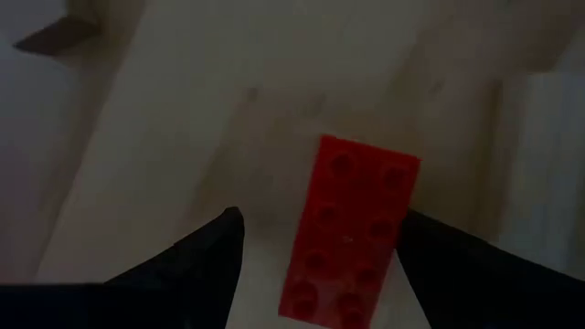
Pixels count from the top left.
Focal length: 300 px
### sideways offset the red studded brick seen at x=352, y=228 vs gripper
Report lengths in cm. Return JSON. Count right as positive.
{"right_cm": 0.8}

### What is the depth value of the red studded brick seen at x=352, y=228 in cm? Return JSON.
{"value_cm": 9.2}

